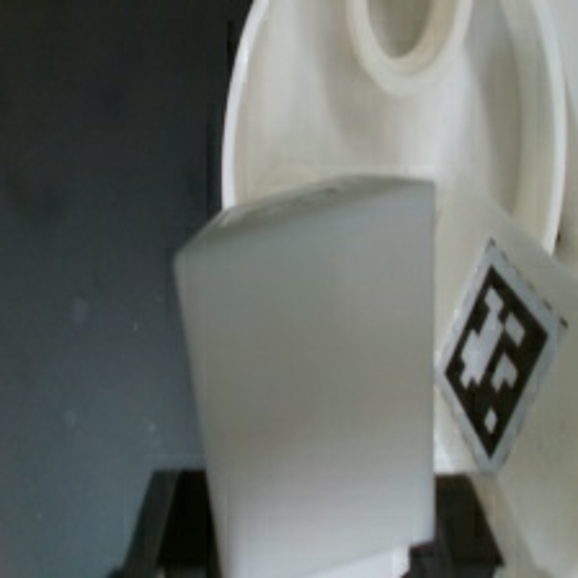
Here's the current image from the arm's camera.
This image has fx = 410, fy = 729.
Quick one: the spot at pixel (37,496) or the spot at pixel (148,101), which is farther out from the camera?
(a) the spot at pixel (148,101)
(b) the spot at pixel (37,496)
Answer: (b) the spot at pixel (37,496)
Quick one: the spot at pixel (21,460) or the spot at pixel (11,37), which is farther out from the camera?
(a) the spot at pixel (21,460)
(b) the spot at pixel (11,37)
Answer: (a) the spot at pixel (21,460)
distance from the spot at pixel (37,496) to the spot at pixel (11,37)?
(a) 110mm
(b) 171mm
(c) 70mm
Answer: (a) 110mm
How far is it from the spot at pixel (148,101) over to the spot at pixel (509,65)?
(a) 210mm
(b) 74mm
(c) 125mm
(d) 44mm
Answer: (c) 125mm
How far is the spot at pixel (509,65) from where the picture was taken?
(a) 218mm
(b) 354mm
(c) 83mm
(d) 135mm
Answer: (d) 135mm
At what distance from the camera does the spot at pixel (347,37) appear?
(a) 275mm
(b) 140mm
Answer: (b) 140mm
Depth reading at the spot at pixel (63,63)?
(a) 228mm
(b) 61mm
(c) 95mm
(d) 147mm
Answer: (d) 147mm
